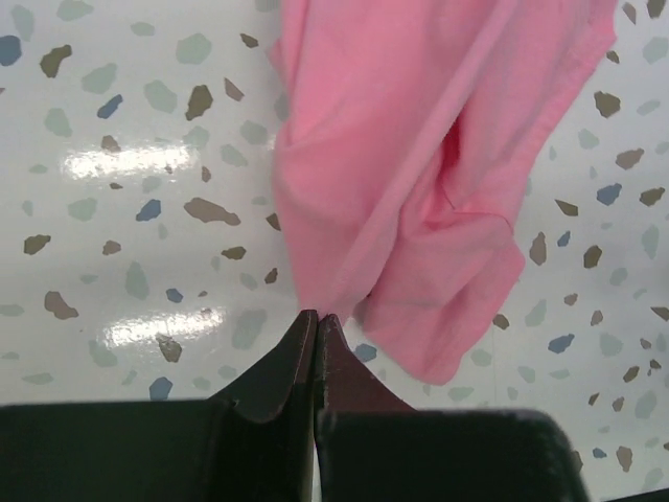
[request] In this picture, how far from the camera is the spot at (293, 71)? A rough figure will do.
[reply] Roughly 194 millimetres.
[request] Depth of the spot at (148, 169) from the viewer? A rough figure will do.
[reply] Around 221 millimetres.
[request] Is the spot at (570, 136) farther from the camera than the spot at (86, 128), or is it the other way around?
[reply] I'd go with the spot at (570, 136).
